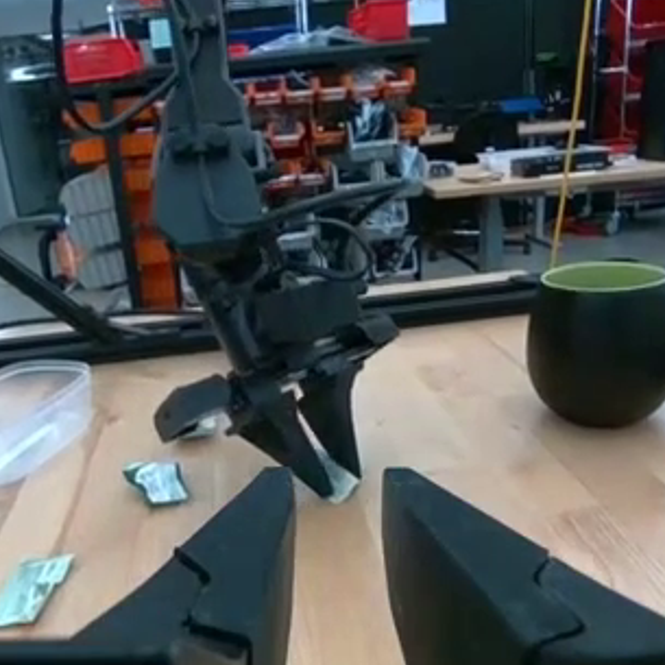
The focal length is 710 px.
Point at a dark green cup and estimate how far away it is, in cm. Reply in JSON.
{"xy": [613, 323], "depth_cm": 46.6}
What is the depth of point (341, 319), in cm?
43.4
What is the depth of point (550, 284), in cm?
49.7
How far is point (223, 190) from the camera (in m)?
0.393
